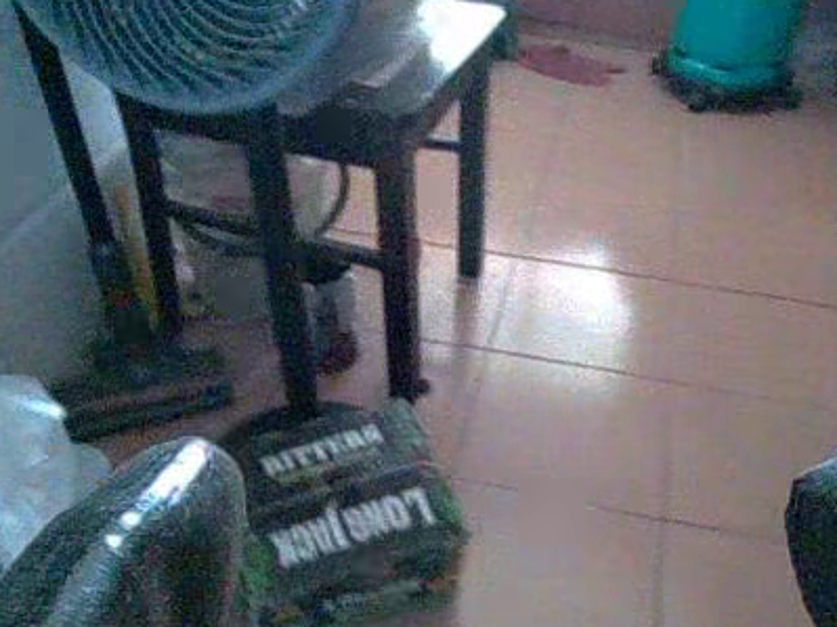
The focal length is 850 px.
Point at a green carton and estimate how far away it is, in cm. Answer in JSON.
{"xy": [359, 533], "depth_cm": 83.3}
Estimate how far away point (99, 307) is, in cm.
114.1
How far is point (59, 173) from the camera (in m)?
1.021
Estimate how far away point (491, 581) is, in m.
0.958
